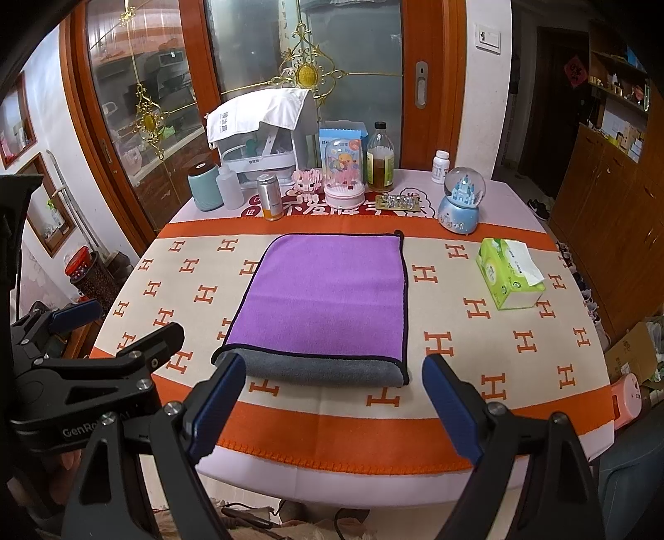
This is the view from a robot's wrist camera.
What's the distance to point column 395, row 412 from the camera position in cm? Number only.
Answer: 31.3
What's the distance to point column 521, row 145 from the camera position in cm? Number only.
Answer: 225.6
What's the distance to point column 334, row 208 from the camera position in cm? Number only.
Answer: 63.2
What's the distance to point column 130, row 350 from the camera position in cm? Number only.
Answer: 9.6
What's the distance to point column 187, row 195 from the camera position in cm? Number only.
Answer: 101.3
